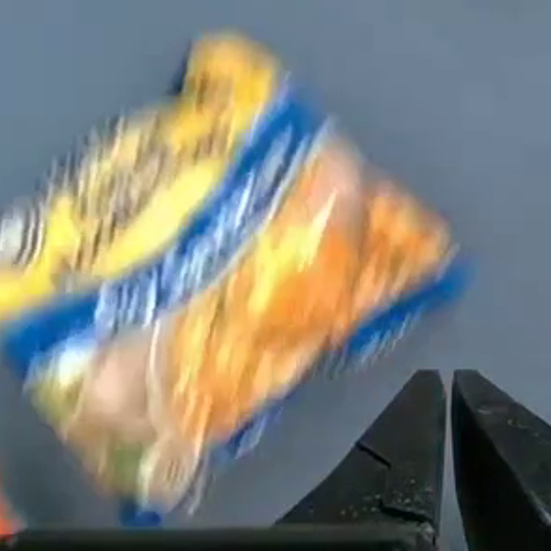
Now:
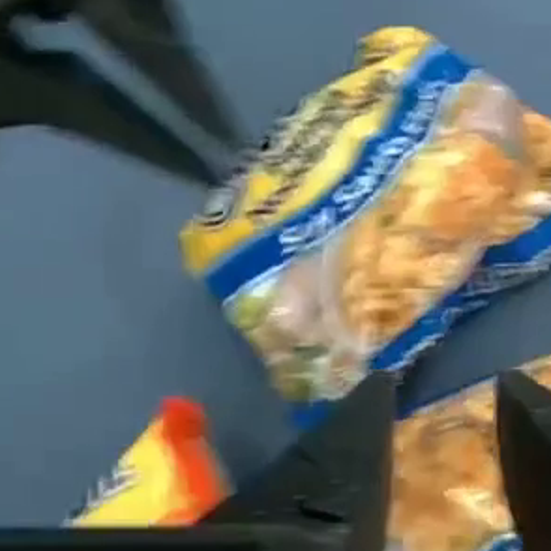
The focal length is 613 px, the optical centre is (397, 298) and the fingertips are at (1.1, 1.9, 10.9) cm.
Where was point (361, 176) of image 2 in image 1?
[197, 238]
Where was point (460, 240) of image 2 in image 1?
[303, 333]
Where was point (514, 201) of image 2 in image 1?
[354, 291]
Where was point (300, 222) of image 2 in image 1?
[122, 285]
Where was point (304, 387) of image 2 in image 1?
[127, 483]
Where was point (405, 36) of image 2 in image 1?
[249, 59]
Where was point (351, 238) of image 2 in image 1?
[185, 316]
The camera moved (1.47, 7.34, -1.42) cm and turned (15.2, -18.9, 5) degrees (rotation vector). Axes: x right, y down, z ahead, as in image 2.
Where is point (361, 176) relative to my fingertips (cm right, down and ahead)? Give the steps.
Same point in image 1: (197, 238)
Lens distortion: small
Without the rotation = (197, 238) rotated by (-15.2, 18.9, -5) degrees = (408, 410)
Parallax in y = 410 − 176 = 234 px
Pixels from centre = 410 − 298 = 112 px
Depth = (focal length × move down − pixels from centre × move ahead) ÷ parallax = (613 × 7.34 − 112 × (-1.42)) ÷ 234 = (4499.42 − (-159.04)) ÷ 234 = 4658.46 ÷ 234 = 19.9 cm
Right of the camera = (x − centre x) × depth ÷ focal length = (361 − 397) × 19.9 ÷ 613 = -1.2 cm
Down from the camera = (y − centre y) × depth ÷ focal length = (176 − 298) × 19.9 ÷ 613 = -4.0 cm
From the fingertips = (right, down, depth) − fingertips = (-1.2, -4.0, 19.9) − (1.1, 1.9, 10.9) = (-2.3, -5.9, 9.0) cm
Between the fingers? no
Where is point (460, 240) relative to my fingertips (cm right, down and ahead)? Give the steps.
Same point in image 1: (303, 333)
Lens distortion: small
Without the rotation = (303, 333) rotated by (-15.2, 18.9, -5) degrees = (520, 504)
Parallax in y = 504 − 240 = 264 px
Pixels from centre = 504 − 298 = 206 px
Depth = (focal length × move down − pixels from centre × move ahead) ÷ parallax = (613 × 7.34 − 206 × (-1.42)) ÷ 264 = (4499.42 − (-292.52)) ÷ 264 = 4791.94 ÷ 264 = 18.2 cm
Right of the camera = (x − centre x) × depth ÷ focal length = (460 − 397) × 18.2 ÷ 613 = 1.9 cm
Down from the camera = (y − centre y) × depth ÷ focal length = (240 − 298) × 18.2 ÷ 613 = -1.7 cm
From the fingertips = (right, down, depth) − fingertips = (1.9, -1.7, 18.2) − (1.1, 1.9, 10.9) = (0.8, -3.6, 7.3) cm
Between the fingers? no
